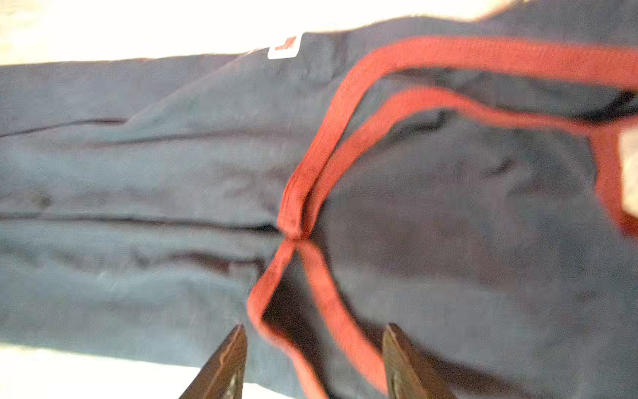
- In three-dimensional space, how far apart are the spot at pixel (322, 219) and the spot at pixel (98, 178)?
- 201 mm.
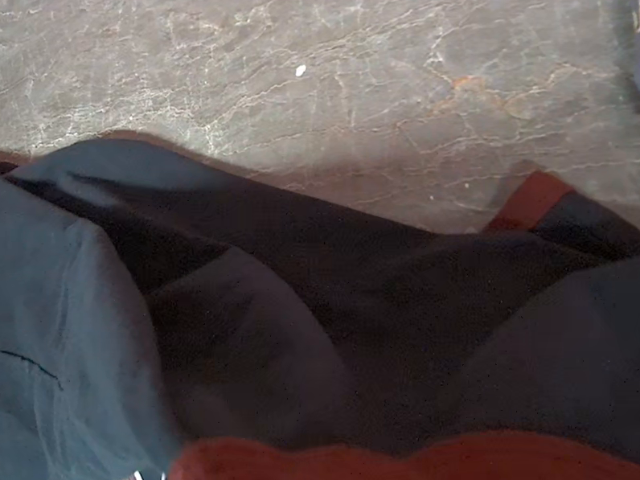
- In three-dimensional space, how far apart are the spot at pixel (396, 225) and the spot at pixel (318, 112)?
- 85 mm.
